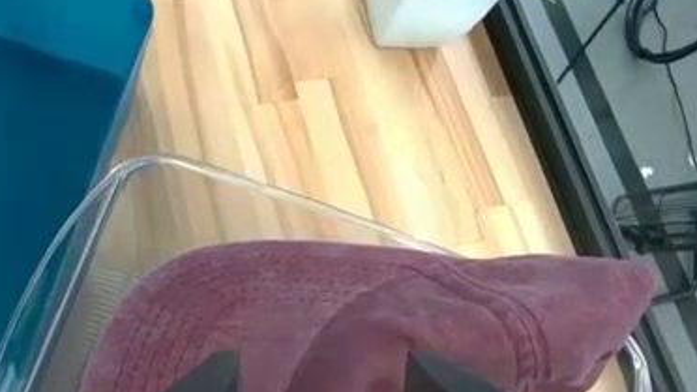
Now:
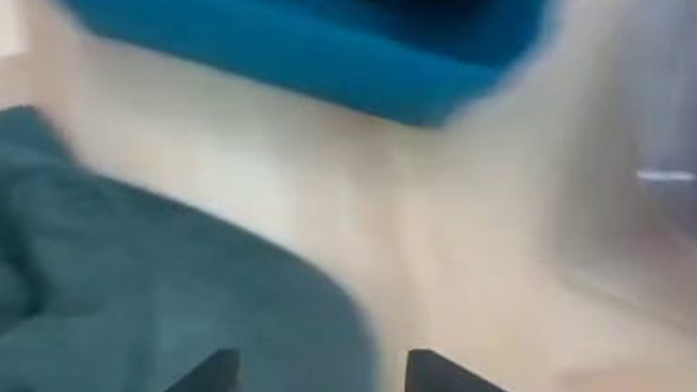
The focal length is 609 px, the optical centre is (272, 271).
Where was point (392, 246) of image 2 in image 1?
out of view
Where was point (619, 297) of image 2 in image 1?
out of view
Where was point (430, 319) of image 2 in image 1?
out of view
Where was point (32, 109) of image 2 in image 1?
out of view
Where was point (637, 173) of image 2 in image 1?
out of view
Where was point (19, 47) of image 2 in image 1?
out of view
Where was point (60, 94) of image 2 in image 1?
out of view
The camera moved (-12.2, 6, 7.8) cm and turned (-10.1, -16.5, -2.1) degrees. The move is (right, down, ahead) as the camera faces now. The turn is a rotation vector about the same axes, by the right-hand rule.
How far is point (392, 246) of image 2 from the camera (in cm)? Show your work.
Same point in image 1: out of view, so can't triangulate
Depth ≈ 23.8 cm
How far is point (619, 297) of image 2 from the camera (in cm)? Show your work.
Same point in image 1: out of view, so can't triangulate
Depth ≈ 23.1 cm
